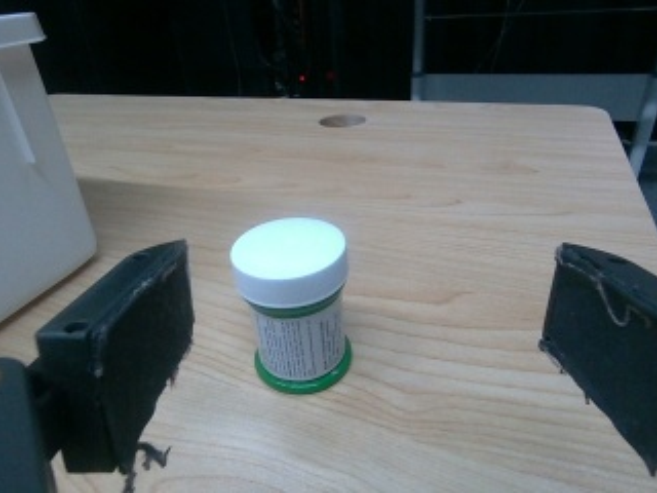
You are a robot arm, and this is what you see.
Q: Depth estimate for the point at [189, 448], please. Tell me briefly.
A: It's roughly 151 millimeters from the lens.
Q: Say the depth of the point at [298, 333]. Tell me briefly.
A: Around 155 millimeters.
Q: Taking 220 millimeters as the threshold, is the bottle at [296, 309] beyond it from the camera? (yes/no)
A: no
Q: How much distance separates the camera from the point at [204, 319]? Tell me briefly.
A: I'd estimate 210 millimeters.
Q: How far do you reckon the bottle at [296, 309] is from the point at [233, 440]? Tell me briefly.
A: Estimated: 52 millimeters.
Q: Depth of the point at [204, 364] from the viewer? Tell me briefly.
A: About 184 millimeters from the camera.
